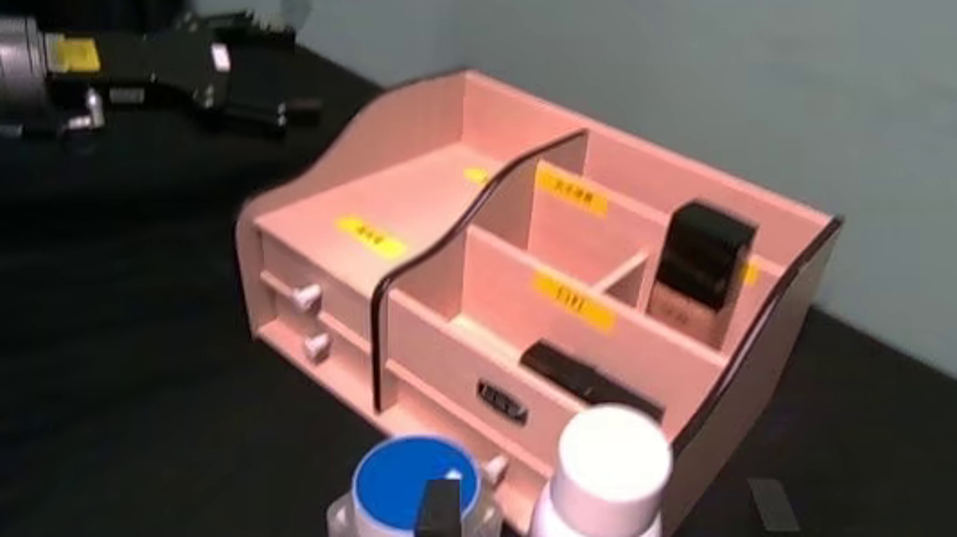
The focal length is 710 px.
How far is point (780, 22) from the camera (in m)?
0.508
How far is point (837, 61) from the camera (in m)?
0.493
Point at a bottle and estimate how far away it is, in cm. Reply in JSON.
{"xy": [597, 525], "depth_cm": 21.0}
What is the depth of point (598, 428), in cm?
22.1
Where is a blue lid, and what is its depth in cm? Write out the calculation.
Position in the image: (392, 475)
Edge pixels: (356, 501), (473, 462)
Size in pixels = √((473 − 356)² + (501 − 462)²) = 123 px
Real size ≈ 5.2 cm
Depth = focal length × real size / size in pixels = 710 × 5.2 / 123 = 30.0 cm
